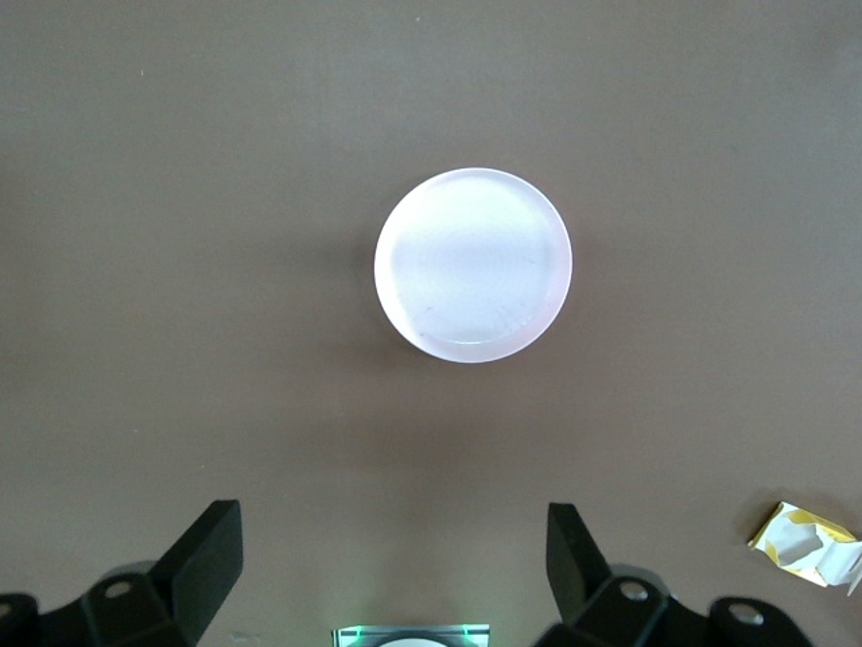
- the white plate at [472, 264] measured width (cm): 18.4
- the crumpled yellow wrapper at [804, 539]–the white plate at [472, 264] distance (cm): 50.8
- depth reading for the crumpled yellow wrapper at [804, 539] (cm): 59.8
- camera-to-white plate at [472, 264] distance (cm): 50.0
